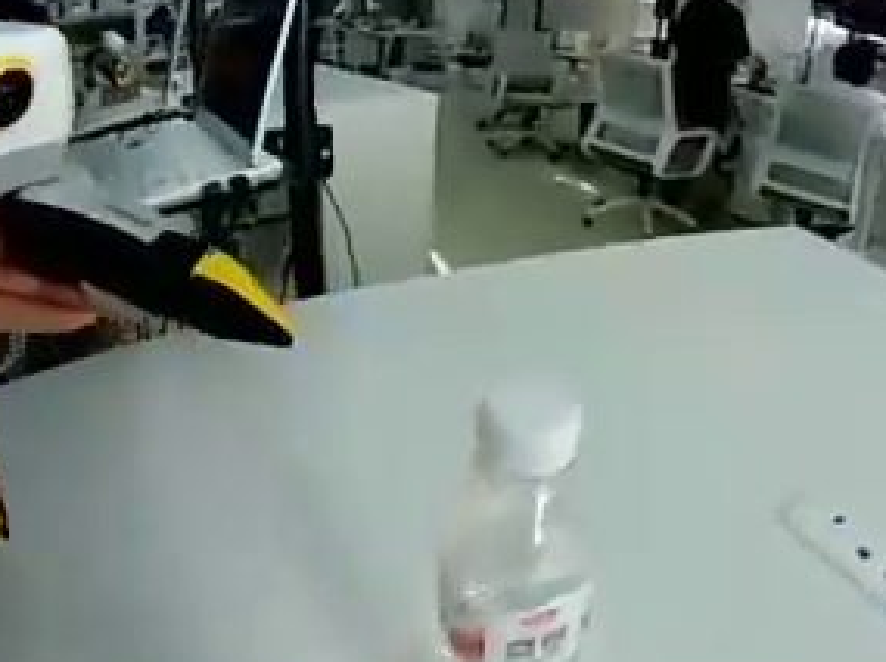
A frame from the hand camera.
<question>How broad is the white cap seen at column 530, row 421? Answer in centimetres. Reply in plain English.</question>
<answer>In reality, the white cap seen at column 530, row 421 is 3 cm wide.</answer>
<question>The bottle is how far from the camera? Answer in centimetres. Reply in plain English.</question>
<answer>Looking through the camera, the bottle is about 21 cm away.</answer>
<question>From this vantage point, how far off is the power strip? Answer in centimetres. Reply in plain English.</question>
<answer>Seen from the camera, the power strip lies at a depth of 42 cm.</answer>
